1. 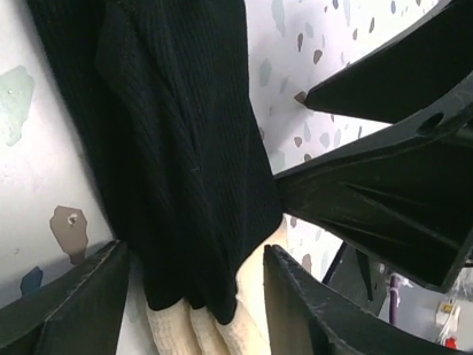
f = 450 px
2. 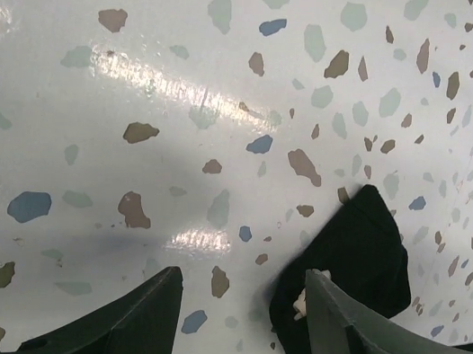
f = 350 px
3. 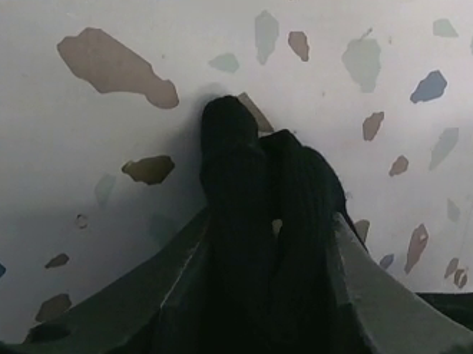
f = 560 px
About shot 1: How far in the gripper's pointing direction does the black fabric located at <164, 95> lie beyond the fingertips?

About 0.025 m.

